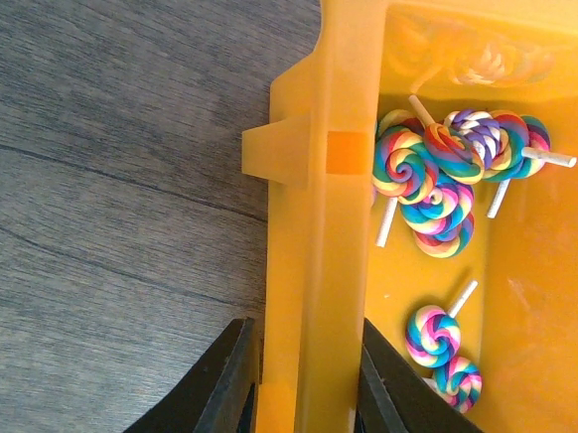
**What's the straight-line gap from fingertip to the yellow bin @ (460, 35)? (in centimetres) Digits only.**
8.0

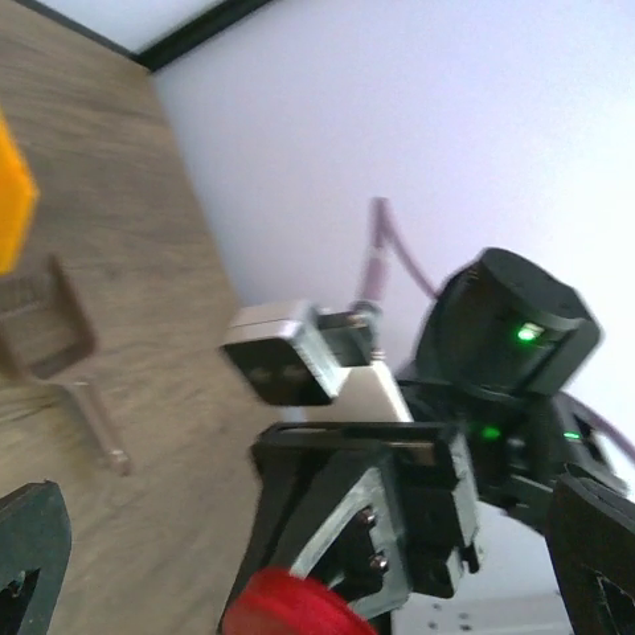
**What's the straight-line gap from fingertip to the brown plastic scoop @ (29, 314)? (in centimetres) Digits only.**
39.2

